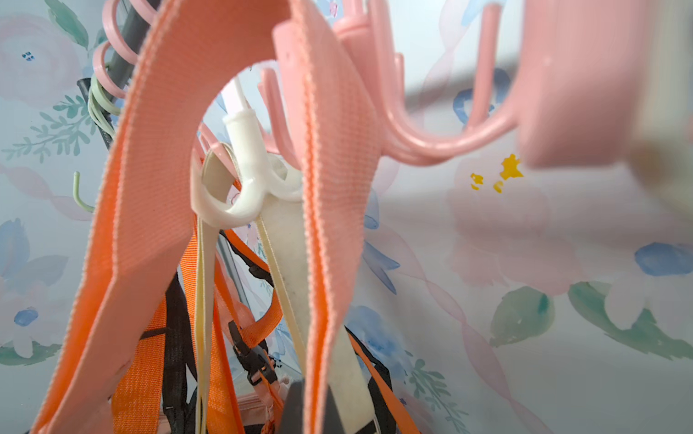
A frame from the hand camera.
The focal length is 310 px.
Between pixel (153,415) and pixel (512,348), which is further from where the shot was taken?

Pixel (512,348) is farther.

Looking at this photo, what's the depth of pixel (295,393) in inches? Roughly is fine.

3 in from the camera.

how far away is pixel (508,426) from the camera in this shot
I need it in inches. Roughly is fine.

That's 15 in.

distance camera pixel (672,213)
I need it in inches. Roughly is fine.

Depth: 10 in.

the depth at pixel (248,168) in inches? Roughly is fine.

I'd say 5 in.

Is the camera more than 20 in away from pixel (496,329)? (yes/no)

No.

